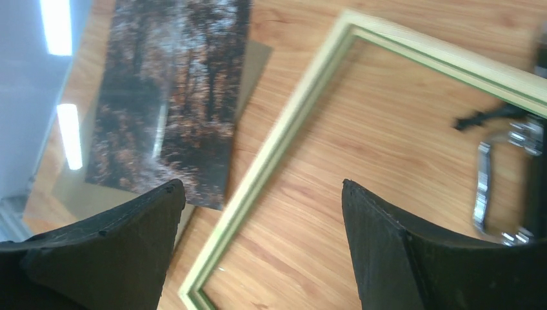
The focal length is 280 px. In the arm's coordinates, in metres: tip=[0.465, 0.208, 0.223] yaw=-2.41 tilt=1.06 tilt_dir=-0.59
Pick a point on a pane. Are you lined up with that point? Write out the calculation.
Pane: at (378, 139)
Where the gripper would land if lowered straight down: (336, 187)
Error right in the image: about 0.051 m
Error up in the image: about 0.055 m
Image right, in the arm's axes = (cos(yaw), sin(yaw)) = (cos(-2.41), sin(-2.41)) = (-0.744, -0.668)
Image up, in the arm's axes = (-sin(yaw), cos(yaw)) = (0.668, -0.744)
Move = error right * image right + error up * image up = 0.051 * (-0.744, -0.668) + 0.055 * (0.668, -0.744) = (-0.001, -0.075) m
Goal = tip + move = (0.465, 0.208) + (-0.001, -0.075) = (0.464, 0.133) m
Distance to move = sqrt((-0.001)^2 + (-0.075)^2) = 0.075 m
Lined up (within 0.02 m)? 0.075 >= 0.02, so no
